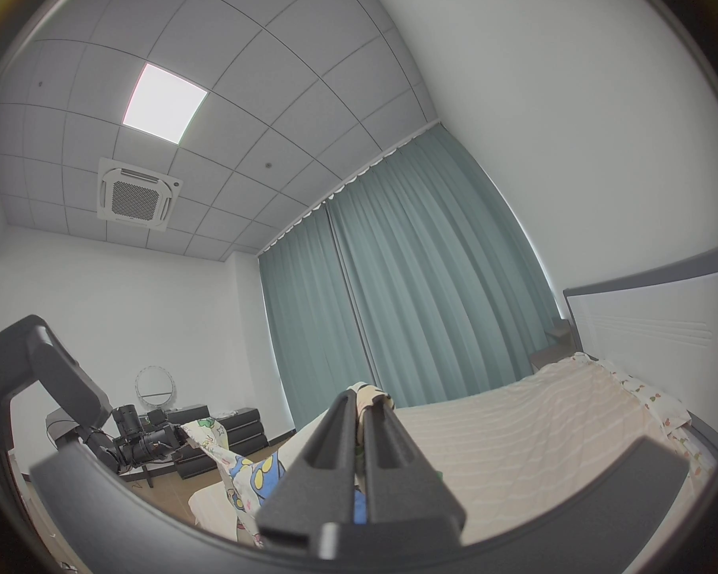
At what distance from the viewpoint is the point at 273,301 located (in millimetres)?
2974

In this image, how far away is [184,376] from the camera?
1.96 meters

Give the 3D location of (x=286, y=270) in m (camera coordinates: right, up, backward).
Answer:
(-1.052, 0.233, -2.865)

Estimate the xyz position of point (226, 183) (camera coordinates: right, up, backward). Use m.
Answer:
(-1.422, 1.114, -1.806)

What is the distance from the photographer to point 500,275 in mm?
1488

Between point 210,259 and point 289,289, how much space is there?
1578 millimetres

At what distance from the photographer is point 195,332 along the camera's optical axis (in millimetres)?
2332

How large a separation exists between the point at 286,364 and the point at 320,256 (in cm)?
159.4

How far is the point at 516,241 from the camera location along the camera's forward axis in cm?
142.9

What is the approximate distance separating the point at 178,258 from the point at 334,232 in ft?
8.14

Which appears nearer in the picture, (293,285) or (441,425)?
(441,425)

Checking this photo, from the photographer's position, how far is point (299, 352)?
101.59 inches

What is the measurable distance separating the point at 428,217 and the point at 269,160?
169.1cm

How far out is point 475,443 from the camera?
2.323 feet

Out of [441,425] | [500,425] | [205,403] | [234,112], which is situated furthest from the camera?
[205,403]

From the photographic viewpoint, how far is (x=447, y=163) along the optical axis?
1.76 m

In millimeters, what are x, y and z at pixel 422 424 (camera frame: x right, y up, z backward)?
(404, -865, -1115)

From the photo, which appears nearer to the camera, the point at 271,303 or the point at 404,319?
the point at 404,319

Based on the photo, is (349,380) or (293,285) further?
(293,285)

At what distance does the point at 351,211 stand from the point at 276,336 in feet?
6.75

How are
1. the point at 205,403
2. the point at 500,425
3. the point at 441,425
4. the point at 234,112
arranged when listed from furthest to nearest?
1. the point at 205,403
2. the point at 234,112
3. the point at 441,425
4. the point at 500,425

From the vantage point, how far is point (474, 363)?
151.2 cm

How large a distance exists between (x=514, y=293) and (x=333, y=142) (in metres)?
2.19
